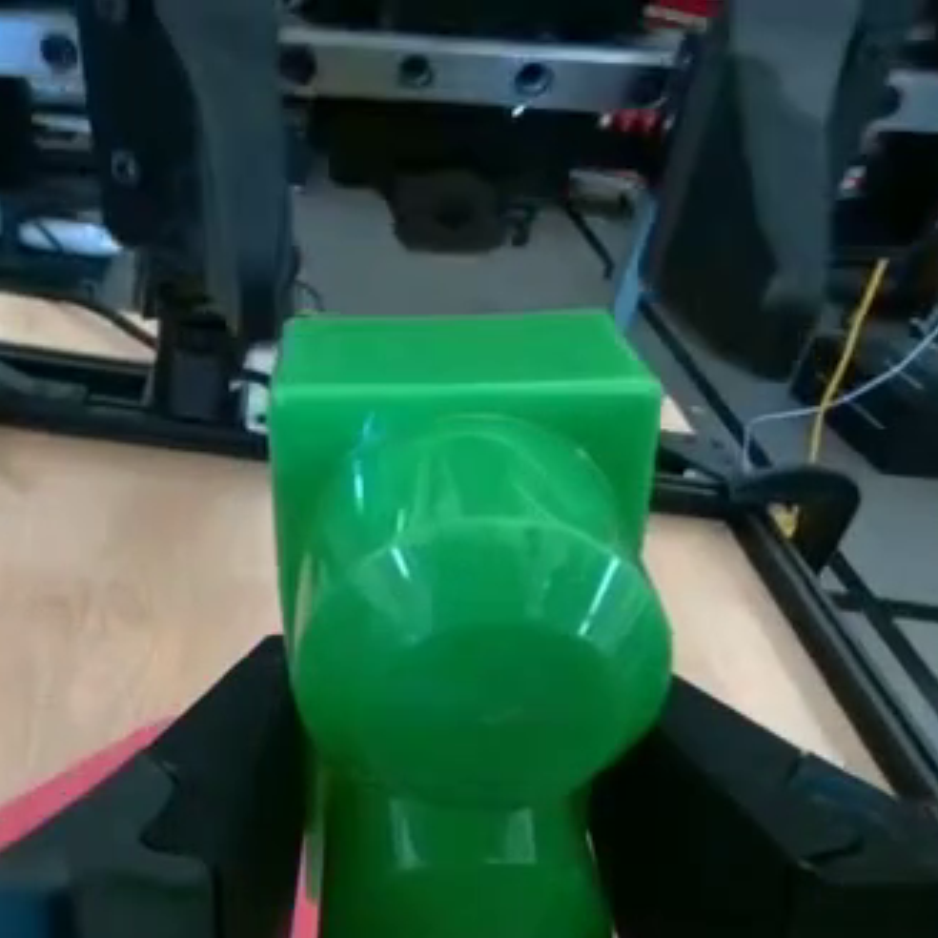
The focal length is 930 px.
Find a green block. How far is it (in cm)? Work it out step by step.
Location: (464, 427)
Endpoints: (294, 674), (668, 660)
Apparent size = sqrt((668 - 294)^2 + (674 - 660)^2) = 374 px
Actual size: about 2.9 cm
Distance from the camera = focal length * actual size / apparent size = 930 * 2.9 / 374 = 7.2 cm
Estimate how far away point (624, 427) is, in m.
0.077
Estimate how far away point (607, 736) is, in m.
0.070
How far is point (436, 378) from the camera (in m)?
0.078
